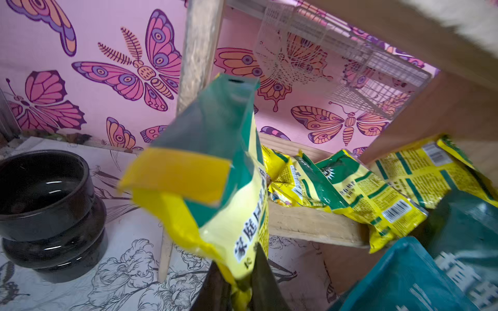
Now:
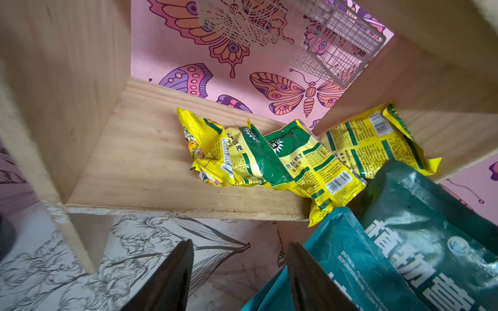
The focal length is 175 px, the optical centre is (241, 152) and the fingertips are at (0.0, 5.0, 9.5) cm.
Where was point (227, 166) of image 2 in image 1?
[298, 189]
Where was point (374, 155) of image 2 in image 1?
[433, 184]
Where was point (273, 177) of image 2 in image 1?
[330, 201]
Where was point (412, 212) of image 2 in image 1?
[487, 246]
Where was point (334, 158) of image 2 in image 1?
[388, 187]
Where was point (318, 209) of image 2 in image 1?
[379, 235]
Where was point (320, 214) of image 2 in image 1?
[381, 240]
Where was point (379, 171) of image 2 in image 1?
[441, 201]
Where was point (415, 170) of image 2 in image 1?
[485, 201]
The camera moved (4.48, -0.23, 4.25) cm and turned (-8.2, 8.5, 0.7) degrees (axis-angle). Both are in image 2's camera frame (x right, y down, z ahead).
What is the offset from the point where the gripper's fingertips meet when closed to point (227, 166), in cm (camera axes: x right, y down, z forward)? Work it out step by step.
In image 1: (298, 189)
Lens distortion: small
With the camera's turn undone = (298, 189) rotated by (8.2, -8.5, -0.7) degrees = (270, 162)
Parallax in x = 270 - 227 = 43 px
Pixels from centre = 270 - 241 = 29 px
Depth = (focal length × move right - pixels from centre × move ahead) / parallax = (175 × 4.48 - 29 × 4.25) / 43 = (784 - 123.25) / 43 = 660.75 / 43 = 15.4 cm
Right of the camera = (x - centre x) × depth / focal length = (227 - 241) × 15.4 / 175 = -1.2 cm
Down from the camera = (y - centre y) × depth / focal length = (166 - 152) × 15.4 / 175 = 1.2 cm
From the fingertips = (right, down, depth) - fingertips = (-1.2, 1.2, 15.4) - (0.0, 5.0, 9.5) = (-1.2, -3.8, 5.9) cm
Between the fingers? no
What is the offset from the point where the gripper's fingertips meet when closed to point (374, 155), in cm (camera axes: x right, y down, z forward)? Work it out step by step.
In image 1: (433, 184)
Lens distortion: small
With the camera's turn undone = (433, 184) rotated by (8.2, -8.5, -0.7) degrees = (382, 154)
Parallax in x = 382 - 374 = 8 px, too small to triangulate
Estimated depth ≈ 24.9 cm
Right of the camera ≈ 19.1 cm
Down from the camera ≈ 0.3 cm
From the fingertips = (right, down, depth) - fingertips = (19.1, 0.3, 24.9) - (0.0, 5.0, 9.5) = (19.1, -4.7, 15.4) cm
Between the fingers? no
